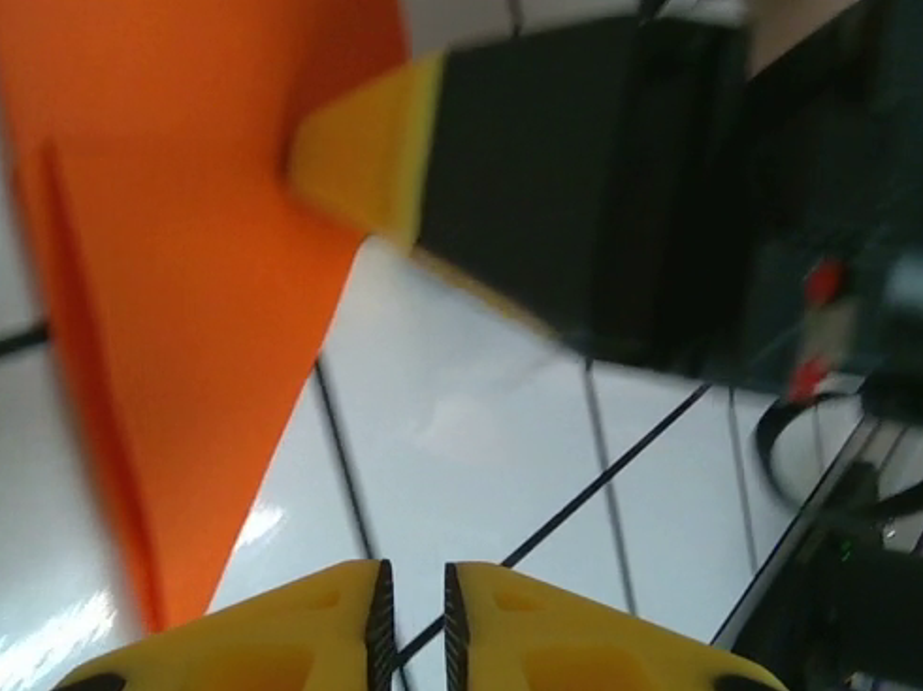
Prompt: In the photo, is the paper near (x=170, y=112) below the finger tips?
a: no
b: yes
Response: a: no

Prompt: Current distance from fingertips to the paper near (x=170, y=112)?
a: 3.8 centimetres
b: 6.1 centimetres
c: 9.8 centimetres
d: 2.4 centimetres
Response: c: 9.8 centimetres

